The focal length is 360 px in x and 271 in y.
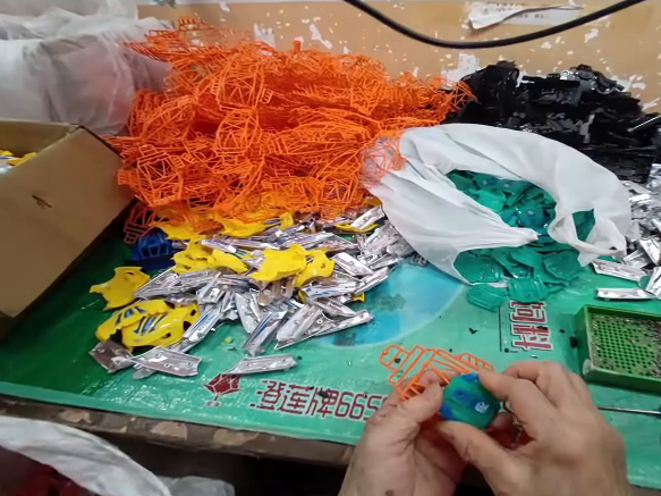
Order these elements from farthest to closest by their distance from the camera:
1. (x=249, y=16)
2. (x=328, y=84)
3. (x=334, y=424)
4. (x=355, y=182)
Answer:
1. (x=249, y=16)
2. (x=328, y=84)
3. (x=355, y=182)
4. (x=334, y=424)

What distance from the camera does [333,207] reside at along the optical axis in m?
0.520

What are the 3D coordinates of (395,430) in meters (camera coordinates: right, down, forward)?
(0.042, 0.150, 0.233)

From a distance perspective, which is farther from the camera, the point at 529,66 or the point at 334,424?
the point at 529,66

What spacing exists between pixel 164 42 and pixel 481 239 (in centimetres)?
60.8

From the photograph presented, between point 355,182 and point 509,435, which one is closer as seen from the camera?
point 509,435

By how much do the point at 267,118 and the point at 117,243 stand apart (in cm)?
32.9

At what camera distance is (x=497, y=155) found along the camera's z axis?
46.8cm

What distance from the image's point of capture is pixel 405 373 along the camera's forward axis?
271 millimetres

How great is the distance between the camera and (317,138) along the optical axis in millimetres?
512

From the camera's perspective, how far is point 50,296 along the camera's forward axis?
1.745ft

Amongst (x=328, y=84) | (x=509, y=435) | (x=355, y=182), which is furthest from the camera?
(x=328, y=84)

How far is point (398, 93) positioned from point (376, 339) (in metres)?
0.530

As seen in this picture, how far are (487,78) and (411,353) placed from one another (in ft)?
2.366

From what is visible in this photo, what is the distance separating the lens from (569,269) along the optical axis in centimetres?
38.1

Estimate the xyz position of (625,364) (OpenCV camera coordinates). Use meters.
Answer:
(0.268, 0.143, 0.292)

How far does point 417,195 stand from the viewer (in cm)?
47.1

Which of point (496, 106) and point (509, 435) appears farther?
point (496, 106)

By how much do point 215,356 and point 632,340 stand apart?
1.355 ft

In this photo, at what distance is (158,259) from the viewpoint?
0.538 meters

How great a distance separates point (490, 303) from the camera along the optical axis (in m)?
0.389

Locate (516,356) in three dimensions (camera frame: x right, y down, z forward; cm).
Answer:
(18.1, 14.1, 33.3)

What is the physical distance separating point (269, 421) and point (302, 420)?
0.091 feet
